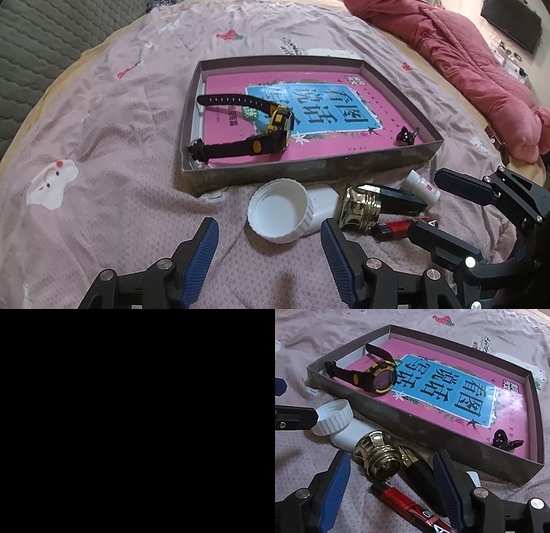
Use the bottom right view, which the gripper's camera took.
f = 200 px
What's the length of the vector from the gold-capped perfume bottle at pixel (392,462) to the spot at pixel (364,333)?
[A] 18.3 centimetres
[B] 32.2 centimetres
B
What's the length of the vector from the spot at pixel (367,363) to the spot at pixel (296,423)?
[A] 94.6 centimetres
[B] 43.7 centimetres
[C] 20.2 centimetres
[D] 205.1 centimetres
C
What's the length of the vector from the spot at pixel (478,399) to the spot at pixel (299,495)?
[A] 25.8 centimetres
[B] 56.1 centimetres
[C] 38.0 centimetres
A
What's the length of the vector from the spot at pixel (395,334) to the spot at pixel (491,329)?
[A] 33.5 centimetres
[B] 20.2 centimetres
A
